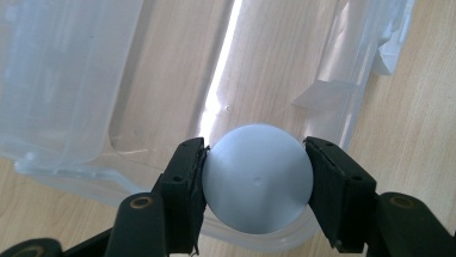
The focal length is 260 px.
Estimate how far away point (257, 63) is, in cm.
23.8
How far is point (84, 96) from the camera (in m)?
0.249
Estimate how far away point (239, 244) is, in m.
0.240
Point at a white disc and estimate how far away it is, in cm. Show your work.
Pixel: (257, 176)
Edge pixels: (203, 179), (312, 179)
Span in pixels = 312 - 203 = 109 px
Actual span ≈ 3.7 cm
Distance from the camera = focal length * actual span / span in pixels = 260 * 3.7 / 109 = 8.8 cm
